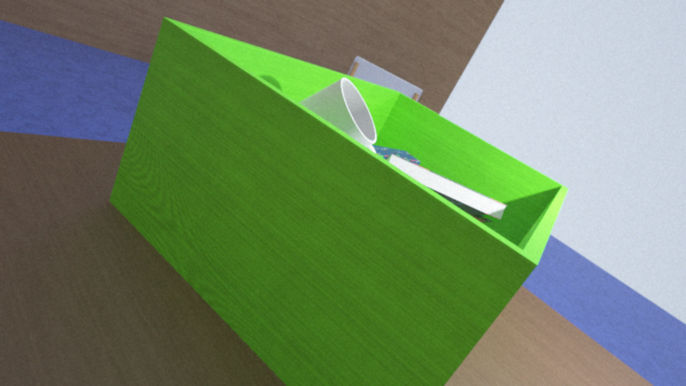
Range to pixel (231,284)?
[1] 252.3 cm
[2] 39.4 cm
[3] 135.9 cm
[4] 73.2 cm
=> 2
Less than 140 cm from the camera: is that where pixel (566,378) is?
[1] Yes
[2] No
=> 1
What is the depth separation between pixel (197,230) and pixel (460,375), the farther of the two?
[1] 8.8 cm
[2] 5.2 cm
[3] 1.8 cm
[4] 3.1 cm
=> 1
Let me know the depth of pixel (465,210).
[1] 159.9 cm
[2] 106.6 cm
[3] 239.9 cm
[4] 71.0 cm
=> 4
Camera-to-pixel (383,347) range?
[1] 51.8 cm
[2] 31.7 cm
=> 2
